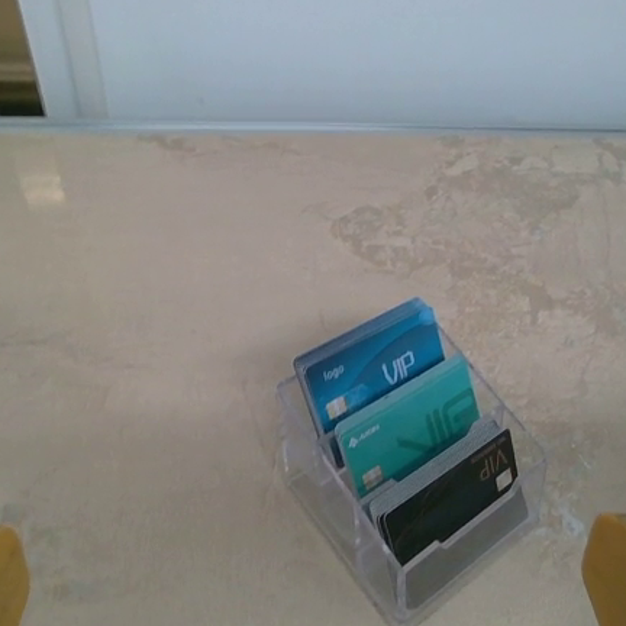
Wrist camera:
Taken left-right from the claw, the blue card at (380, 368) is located 4.2 cm right.
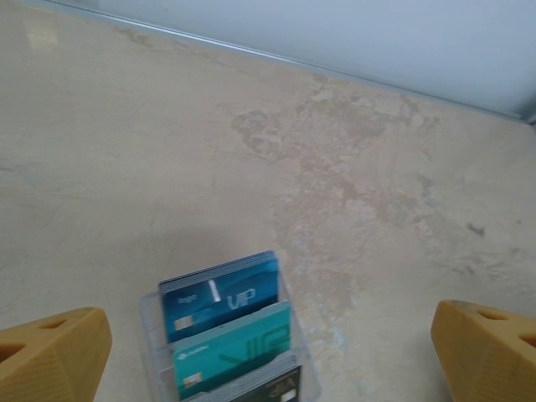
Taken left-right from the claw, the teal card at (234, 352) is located 2.2 cm left.
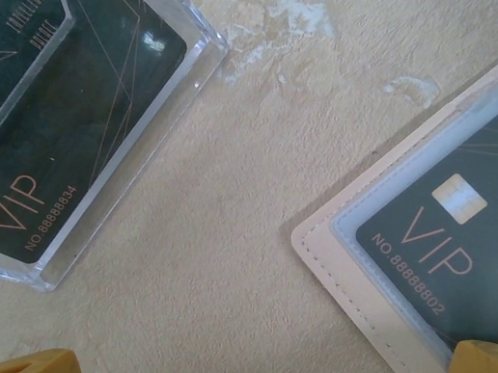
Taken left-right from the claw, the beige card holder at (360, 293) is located 2.7 cm right.
